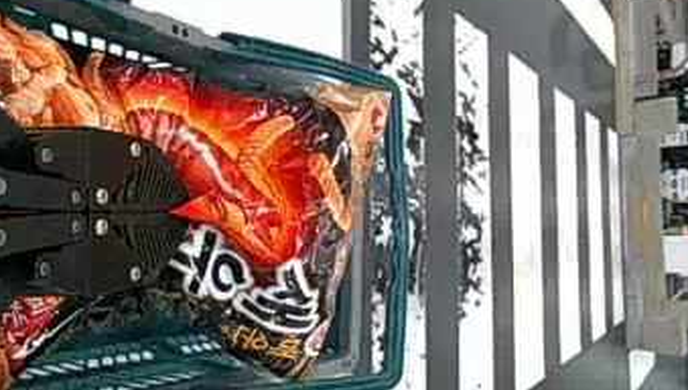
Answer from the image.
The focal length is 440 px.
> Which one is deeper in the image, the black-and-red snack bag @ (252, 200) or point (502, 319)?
point (502, 319)
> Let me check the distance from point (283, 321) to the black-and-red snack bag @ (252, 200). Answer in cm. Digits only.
7.4
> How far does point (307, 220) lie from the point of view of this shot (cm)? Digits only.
25.5
